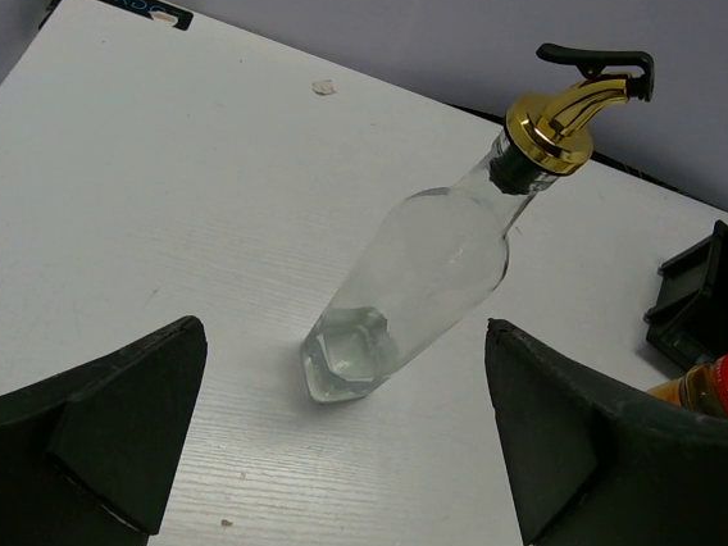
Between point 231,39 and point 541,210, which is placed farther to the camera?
point 541,210

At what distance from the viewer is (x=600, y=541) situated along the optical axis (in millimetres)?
78

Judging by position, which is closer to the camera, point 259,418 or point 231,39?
point 259,418

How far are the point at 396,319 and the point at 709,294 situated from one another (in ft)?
1.30

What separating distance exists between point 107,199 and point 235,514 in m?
0.26

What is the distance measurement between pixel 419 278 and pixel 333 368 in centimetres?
12.1

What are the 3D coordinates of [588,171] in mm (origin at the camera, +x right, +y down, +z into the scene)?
(300, -136, 670)

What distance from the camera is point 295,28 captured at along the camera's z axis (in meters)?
0.57

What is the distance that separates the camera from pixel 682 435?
2.46 inches

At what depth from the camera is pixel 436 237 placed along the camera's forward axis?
0.759ft

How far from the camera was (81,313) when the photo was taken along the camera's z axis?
0.34 meters

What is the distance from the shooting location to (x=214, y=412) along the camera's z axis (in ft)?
1.13

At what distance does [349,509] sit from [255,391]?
104 millimetres

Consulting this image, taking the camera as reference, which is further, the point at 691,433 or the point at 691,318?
the point at 691,318

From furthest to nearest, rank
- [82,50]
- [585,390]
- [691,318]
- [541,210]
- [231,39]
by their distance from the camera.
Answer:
[541,210]
[231,39]
[691,318]
[82,50]
[585,390]

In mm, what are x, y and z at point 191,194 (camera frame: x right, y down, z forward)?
(-147, -67, 426)

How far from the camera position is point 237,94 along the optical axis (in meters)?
0.51

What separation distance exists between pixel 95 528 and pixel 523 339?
0.10 metres

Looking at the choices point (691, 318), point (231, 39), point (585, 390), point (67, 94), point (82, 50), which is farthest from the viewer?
point (231, 39)

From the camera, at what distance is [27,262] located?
0.35 meters

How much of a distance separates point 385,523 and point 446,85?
0.52m

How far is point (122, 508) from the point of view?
0.322 ft

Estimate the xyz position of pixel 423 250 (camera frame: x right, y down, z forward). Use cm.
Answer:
(2.8, -1.0, 23.5)
